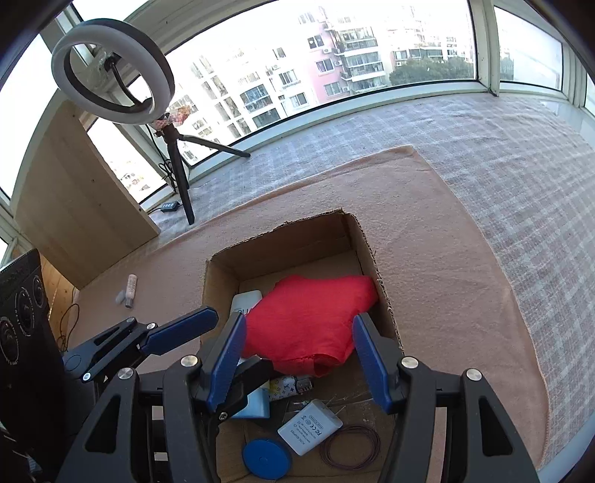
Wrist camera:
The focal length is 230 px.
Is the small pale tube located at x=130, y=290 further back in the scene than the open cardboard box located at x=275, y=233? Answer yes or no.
Yes
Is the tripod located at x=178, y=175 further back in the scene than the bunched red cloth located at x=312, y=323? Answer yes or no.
Yes
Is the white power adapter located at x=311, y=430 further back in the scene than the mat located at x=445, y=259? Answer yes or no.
No
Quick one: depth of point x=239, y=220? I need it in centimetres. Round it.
~34cm
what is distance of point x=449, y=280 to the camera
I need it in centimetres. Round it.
~19cm
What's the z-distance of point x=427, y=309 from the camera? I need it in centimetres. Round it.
~19cm
